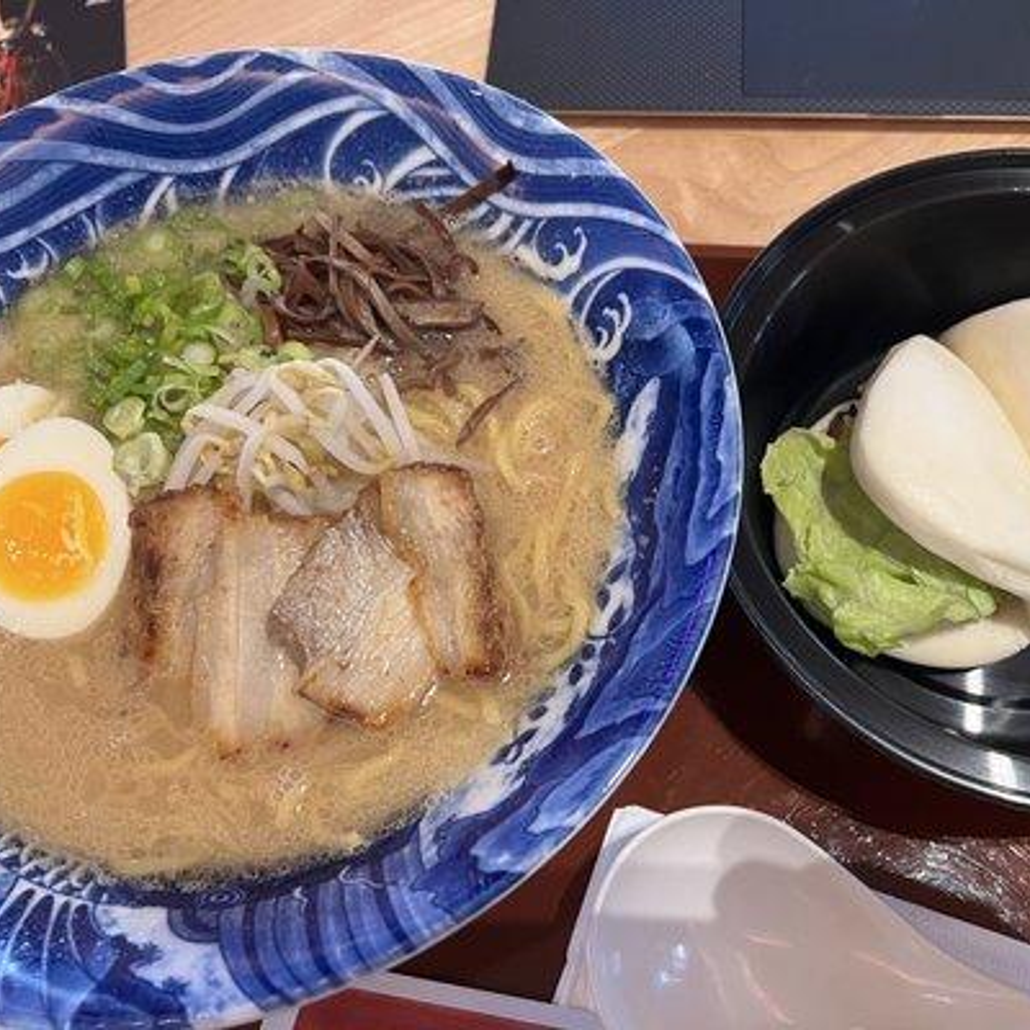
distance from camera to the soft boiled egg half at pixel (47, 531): 0.436 metres
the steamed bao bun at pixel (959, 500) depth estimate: 0.396 metres
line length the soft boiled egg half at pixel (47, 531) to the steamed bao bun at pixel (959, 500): 0.234 metres
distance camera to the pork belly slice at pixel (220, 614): 0.409 metres
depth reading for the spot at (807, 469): 0.425 metres
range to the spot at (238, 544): 0.416 metres
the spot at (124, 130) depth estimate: 0.457 metres
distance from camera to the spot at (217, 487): 0.429 metres
